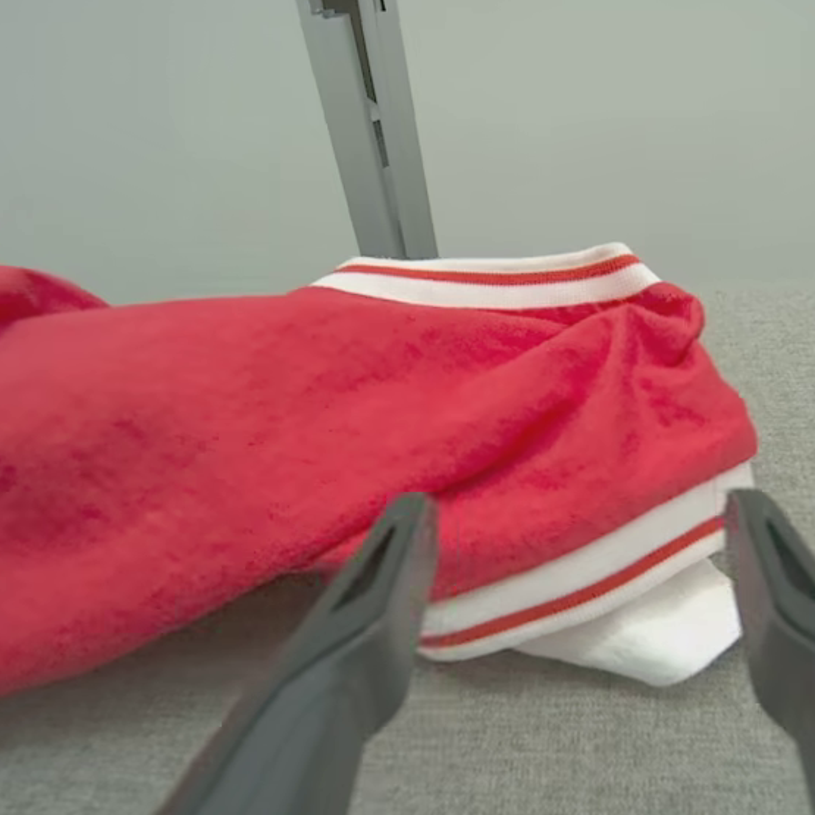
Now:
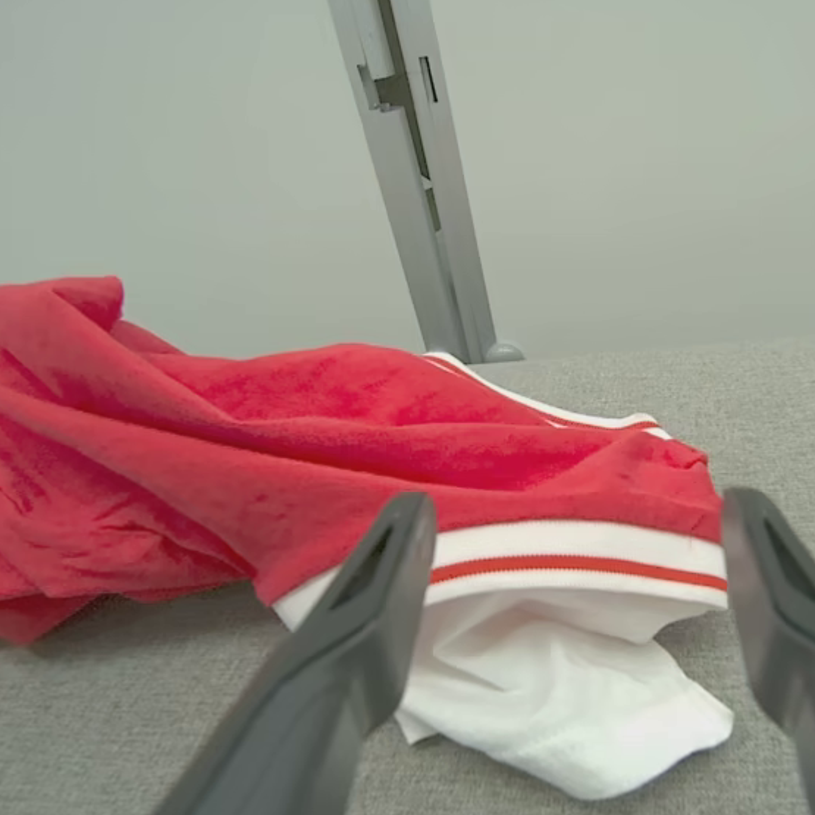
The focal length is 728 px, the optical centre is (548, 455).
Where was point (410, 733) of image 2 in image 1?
hidden
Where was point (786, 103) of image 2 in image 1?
[751, 40]
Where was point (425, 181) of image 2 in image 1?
[371, 106]
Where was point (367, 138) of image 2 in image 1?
[308, 45]
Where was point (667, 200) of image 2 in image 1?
[624, 136]
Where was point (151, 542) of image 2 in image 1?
moved
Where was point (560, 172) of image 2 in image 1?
[513, 98]
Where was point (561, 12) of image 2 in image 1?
out of view
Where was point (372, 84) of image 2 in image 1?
out of view
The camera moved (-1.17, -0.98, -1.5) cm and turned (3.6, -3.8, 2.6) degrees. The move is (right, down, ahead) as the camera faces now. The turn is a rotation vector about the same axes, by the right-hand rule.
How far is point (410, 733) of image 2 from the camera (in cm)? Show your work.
Same point in image 1: hidden, so can't triangulate
Depth by eye: about 19.5 cm
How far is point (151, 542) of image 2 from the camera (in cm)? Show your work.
Same point in image 1: it moved, so can't triangulate
Depth by eye: about 21.5 cm
